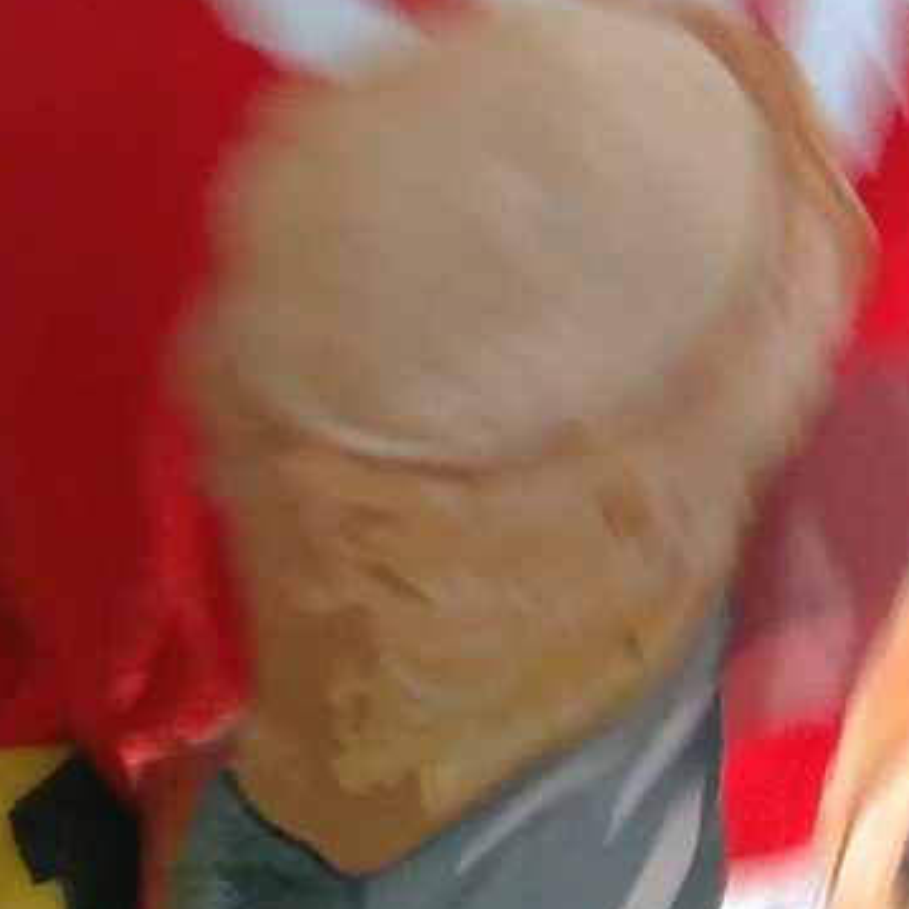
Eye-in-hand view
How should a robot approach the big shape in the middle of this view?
Move slowly and get a sharper view first, because it is too blurry to tell exactly what it is.
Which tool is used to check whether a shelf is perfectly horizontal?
A spirit level
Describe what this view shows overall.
A blurry tan shape with a rounded top fills the middle, with grey areas below it that have paler streaks. Behind it is a mostly red background with some white patches. There is a bit of yellow and black at the bottom left and a tan-orange shape at the right edge.
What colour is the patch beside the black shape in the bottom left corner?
Yellow
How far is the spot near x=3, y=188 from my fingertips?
7.0 centimeters
